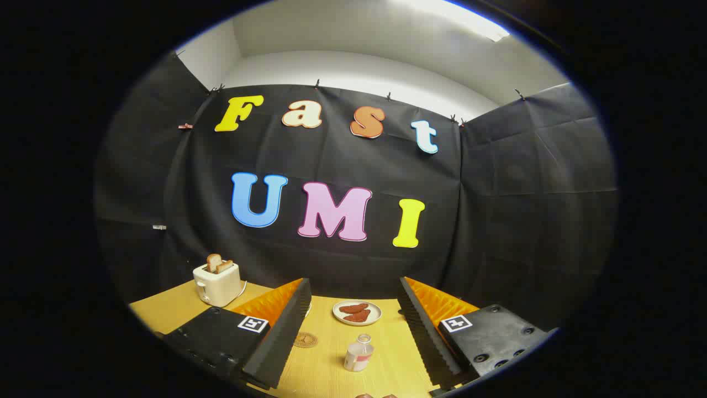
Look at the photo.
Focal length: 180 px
- Under 100 centimetres from the camera, the plate at column 357, row 312?
- Yes.
- Under 20 centimetres from the camera, the toaster at column 217, row 283?
- No.
- Under 50 centimetres from the camera, the point at column 413, row 197?
- No.
- Under 4.9 centimetres from the camera, the point at column 427, row 294?
- No.
- Under 200 centimetres from the camera, the point at column 278, row 253?
- Yes.
